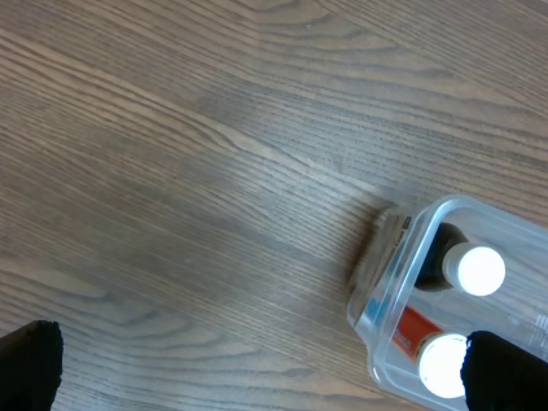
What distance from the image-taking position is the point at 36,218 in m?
0.327

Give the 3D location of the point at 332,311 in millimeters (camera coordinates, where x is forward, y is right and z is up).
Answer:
(363, 50, -90)

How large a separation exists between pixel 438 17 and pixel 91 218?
0.337m

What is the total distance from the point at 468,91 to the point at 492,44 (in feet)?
0.155

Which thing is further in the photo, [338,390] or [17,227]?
[338,390]

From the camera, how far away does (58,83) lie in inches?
12.77

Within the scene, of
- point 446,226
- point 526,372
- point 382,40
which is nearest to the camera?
point 526,372

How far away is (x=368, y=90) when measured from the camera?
0.357 m

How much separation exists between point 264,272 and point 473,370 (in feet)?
0.870

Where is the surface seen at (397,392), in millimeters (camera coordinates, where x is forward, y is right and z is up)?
(273, 79, -119)

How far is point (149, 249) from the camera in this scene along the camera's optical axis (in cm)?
34.0

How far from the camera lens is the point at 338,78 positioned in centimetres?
35.3

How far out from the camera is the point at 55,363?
0.093m

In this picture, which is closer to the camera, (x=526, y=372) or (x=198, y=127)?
(x=526, y=372)

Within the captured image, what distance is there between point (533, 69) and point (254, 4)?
25.2 cm

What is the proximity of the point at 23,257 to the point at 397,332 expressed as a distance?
0.937 ft

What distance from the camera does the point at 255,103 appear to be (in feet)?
1.132

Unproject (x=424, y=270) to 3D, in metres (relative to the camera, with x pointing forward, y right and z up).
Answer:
(0.289, 0.102, -0.044)

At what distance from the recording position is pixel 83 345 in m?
0.337

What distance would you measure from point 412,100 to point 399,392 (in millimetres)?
231

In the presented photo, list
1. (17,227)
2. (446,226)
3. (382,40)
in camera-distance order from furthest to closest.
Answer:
1. (382,40)
2. (17,227)
3. (446,226)

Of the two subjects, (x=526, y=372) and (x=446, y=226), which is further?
(x=446, y=226)

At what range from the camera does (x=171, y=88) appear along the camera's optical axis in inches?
13.22
